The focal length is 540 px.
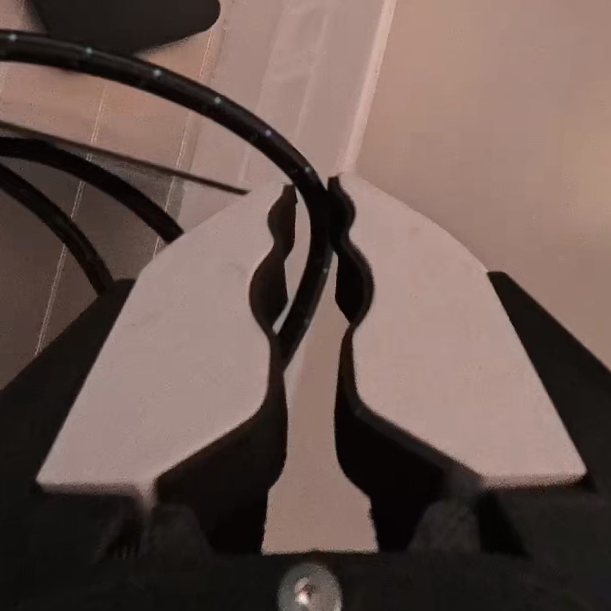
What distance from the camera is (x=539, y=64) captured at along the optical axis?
0.31 m

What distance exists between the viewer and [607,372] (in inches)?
3.13

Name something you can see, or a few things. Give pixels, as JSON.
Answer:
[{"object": "braided black cable", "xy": [63, 56]}]

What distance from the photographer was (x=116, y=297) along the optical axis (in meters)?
0.09

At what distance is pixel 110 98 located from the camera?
0.20 meters

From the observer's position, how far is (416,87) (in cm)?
27.0

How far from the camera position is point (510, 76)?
0.983 ft

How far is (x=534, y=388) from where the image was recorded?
77 mm

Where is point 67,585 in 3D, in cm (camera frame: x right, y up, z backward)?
(-2.2, -2.5, -5.7)

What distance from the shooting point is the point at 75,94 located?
19.8 cm
